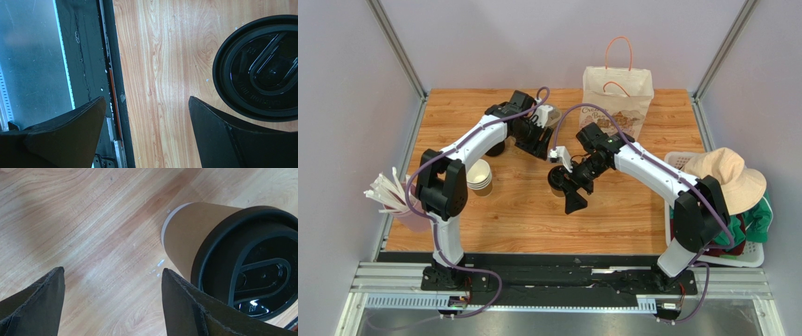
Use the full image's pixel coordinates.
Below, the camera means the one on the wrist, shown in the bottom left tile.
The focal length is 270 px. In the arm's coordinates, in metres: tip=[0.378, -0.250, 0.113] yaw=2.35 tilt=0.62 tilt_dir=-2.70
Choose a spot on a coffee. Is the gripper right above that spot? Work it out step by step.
Coffee: pixel (192, 237)
Going straight down, the gripper lands at: (87, 231)
Gap right in the picture ≈ 0.065 m
Gap up in the picture ≈ 0.012 m, after correcting for the viewing angle (in raw pixels, the point is below the landing spot)
Picture right, in the arm's axes = (cos(yaw), sin(yaw)) = (cos(2.35), sin(2.35)) = (-0.703, 0.711)
Picture up, in the arm's axes = (-sin(yaw), cos(yaw)) = (-0.711, -0.703)
Move = gap right × picture right + gap up × picture up = 0.065 × (-0.703, 0.711) + 0.012 × (-0.711, -0.703) = (-0.054, 0.038) m
Goal = tip + move = (0.378, -0.250) + (-0.054, 0.038) = (0.324, -0.212) m
Length of the move = √((-0.054)² + 0.038²) = 0.066 m
Lined up (within 0.02 m)? 0.066 ≥ 0.02, so no
